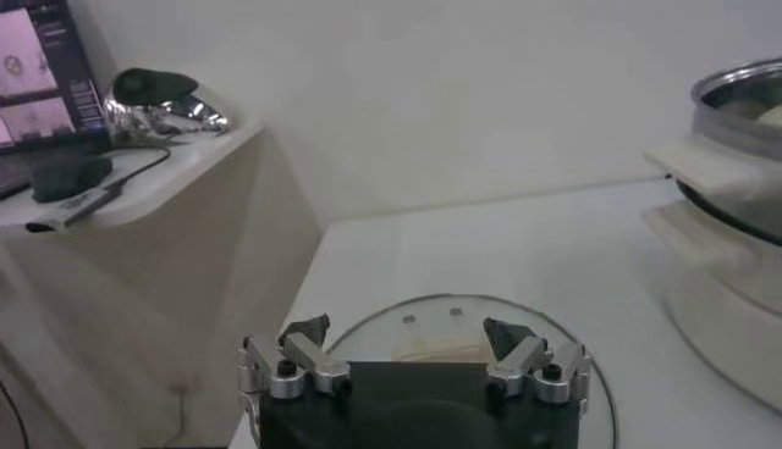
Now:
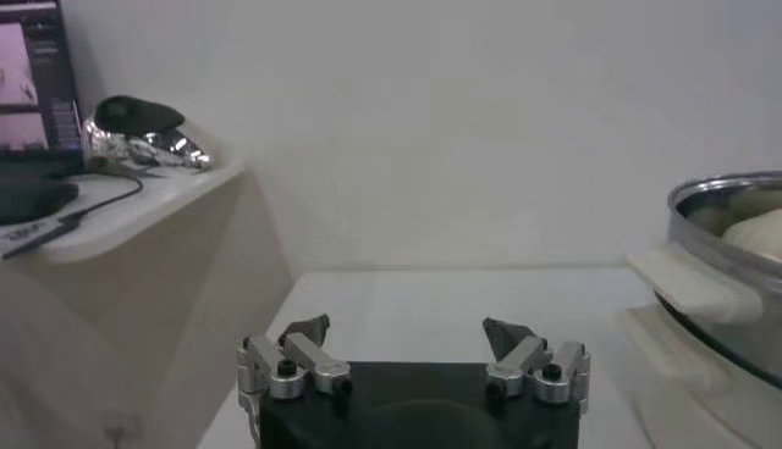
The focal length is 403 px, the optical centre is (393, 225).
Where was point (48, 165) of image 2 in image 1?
[78, 146]
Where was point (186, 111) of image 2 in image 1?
[197, 77]
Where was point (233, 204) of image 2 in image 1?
[256, 164]
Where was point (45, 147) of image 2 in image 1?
[72, 129]
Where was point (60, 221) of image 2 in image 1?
[105, 189]
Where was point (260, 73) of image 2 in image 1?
[264, 27]
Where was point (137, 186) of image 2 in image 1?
[165, 153]
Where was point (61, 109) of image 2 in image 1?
[80, 90]
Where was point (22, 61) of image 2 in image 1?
[35, 47]
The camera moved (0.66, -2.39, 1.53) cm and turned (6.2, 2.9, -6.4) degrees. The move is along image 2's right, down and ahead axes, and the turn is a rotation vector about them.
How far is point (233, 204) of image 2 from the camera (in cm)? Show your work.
Same point in image 1: (256, 164)
Lens distortion: small
With the camera's turn undone = (256, 164) rotated by (-6.2, -2.9, 6.4) degrees = (240, 191)
Shift in y = 191 - 204 = -13 px
Pixels from centre = 191 - 225 = -34 px
Depth = (focal length × move down - pixels from centre × move ahead) / shift = (403 × (-2.39) - (-34) × 1.53) / (-13) = (-963.17 - (-52.02)) / (-13) = -911.15 / (-13) = 70.1 cm
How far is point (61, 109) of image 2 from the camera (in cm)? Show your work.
Same point in image 1: (80, 90)
Lens distortion: small
With the camera's turn undone = (80, 90) rotated by (-6.2, -2.9, 6.4) degrees = (73, 98)
Shift in x = 73 - 61 = 12 px
Pixels from centre = 73 - 393 = -320 px
Depth = (focal length × move right - pixels from centre × move ahead) / shift = (403 × 0.66 - (-320) × 1.53) / 12 = (265.98 - (-489.6)) / 12 = 755.58 / 12 = 63.0 cm
